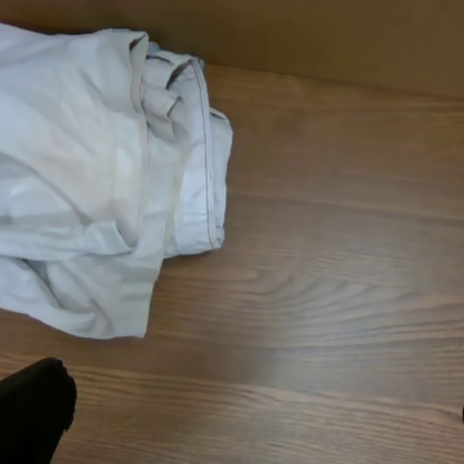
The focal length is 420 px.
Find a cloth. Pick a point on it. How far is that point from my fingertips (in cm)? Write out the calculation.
Where the fingertips would meet: at (264, 381), depth ≈ 9.5 cm
Cloth: at (93, 137), depth ≈ 40.2 cm
Ahead = object depth - fingertip depth = 40.2 - 9.5 = 30.7 cm
Right of the fingertips ≈ -16.8 cm
Down from the fingertips ≈ -12.6 cm
Straight-line distance = √(ahead² + right² + down²) = √(30.7² + (-16.8)² + (-12.6)²) = 37.2 cm
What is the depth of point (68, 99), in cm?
39.7
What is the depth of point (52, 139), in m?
0.400
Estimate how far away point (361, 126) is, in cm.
52.5
